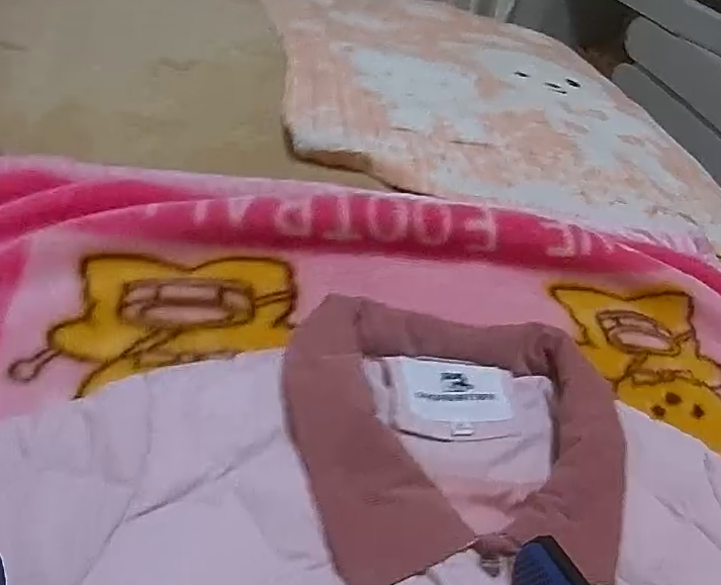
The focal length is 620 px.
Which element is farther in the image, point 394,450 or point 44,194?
point 44,194

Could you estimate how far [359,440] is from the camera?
335 millimetres

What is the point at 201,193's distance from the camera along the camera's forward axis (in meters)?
0.528

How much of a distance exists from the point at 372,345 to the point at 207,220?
0.565 feet

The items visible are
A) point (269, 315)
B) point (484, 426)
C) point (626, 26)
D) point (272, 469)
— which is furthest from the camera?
point (626, 26)

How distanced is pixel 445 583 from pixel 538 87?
39.57 inches

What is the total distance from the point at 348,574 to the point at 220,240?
0.295 metres

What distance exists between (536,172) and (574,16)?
2285 millimetres

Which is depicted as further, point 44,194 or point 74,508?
point 44,194

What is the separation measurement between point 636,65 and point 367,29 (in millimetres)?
1370

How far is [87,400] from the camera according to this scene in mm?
329

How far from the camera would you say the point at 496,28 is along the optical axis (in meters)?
1.413

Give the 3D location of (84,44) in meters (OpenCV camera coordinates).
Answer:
(-0.418, -0.410, 0.870)

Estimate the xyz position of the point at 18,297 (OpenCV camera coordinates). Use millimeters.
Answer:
(-251, -2, 414)

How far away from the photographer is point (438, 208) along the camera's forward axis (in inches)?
21.58

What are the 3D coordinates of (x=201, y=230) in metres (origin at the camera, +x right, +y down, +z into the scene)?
(-0.126, -0.051, 0.488)

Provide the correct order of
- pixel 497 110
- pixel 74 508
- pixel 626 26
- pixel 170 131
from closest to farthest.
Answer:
1. pixel 74 508
2. pixel 170 131
3. pixel 497 110
4. pixel 626 26

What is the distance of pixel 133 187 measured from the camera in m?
0.518

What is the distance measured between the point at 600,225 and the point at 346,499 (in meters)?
0.516

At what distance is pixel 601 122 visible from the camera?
102.4 centimetres

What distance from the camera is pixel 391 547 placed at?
0.301m

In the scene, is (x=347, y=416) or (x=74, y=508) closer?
(x=74, y=508)

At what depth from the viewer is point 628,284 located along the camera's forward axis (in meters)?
0.580
